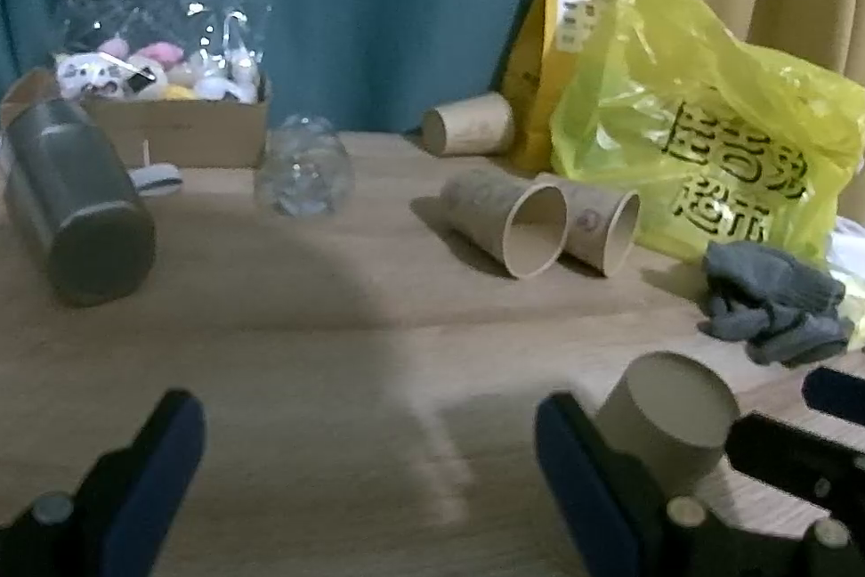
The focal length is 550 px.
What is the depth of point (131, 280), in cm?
30.7
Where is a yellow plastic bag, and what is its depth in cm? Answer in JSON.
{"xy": [735, 142], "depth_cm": 41.9}
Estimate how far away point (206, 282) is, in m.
0.337
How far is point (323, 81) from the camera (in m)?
0.600
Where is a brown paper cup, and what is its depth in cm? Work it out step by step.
Location: (528, 230)
Opposite edges: (465, 172), (560, 253)
Size in the image = √((560 − 465)² + (253 − 172)²) = 125 px
Physical size ≈ 9.6 cm
Depth = focal length × physical size / size in the image = 550 × 9.6 / 125 = 42.2 cm
